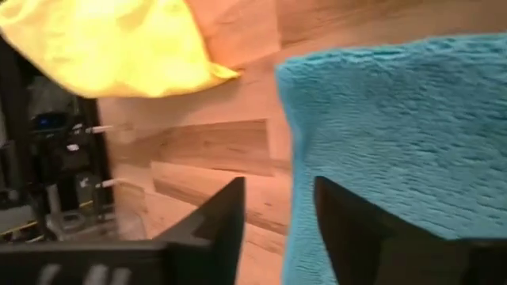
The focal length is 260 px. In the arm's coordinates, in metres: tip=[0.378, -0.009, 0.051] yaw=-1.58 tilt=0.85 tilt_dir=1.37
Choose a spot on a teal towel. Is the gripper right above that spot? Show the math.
Teal towel: pixel (397, 107)
Spot straight below the gripper: (350, 162)
Gap right in the image ≈ 0.021 m
Gap up in the image ≈ 0.032 m
Image right, in the arm's axes = (cos(yaw), sin(yaw)) = (cos(-1.58), sin(-1.58)) = (-0.009, -1.000)
Image up, in the arm's axes = (-sin(yaw), cos(yaw)) = (1.000, -0.009)
Move = gap right × image right + gap up × image up = 0.021 × (-0.009, -1.000) + 0.032 × (1.000, -0.009) = (0.032, -0.021) m
New position = tip + move = (0.378, -0.009) + (0.032, -0.021) = (0.410, -0.030) m
Length of the move = √(0.032² + (-0.021)²) = 0.038 m
Lined up (within 0.02 m)? 0.038 ≥ 0.02, so no
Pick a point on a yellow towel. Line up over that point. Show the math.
Yellow towel: pixel (116, 47)
Spot straight below the gripper: (350, 162)
Gap right in the image ≈ -0.217 m
Gap up in the image ≈ 0.079 m
Image right, in the arm's axes = (cos(yaw), sin(yaw)) = (cos(-1.58), sin(-1.58)) = (-0.009, -1.000)
Image up, in the arm's axes = (-sin(yaw), cos(yaw)) = (1.000, -0.009)
Move = gap right × image right + gap up × image up = -0.217 × (-0.009, -1.000) + 0.079 × (1.000, -0.009) = (0.081, 0.216) m
New position = tip + move = (0.378, -0.009) + (0.081, 0.216) = (0.459, 0.207) m
Length of the move = √(0.081² + 0.216²) = 0.231 m
Lined up already (within 0.02 m)? 0.231 ≥ 0.02, so no
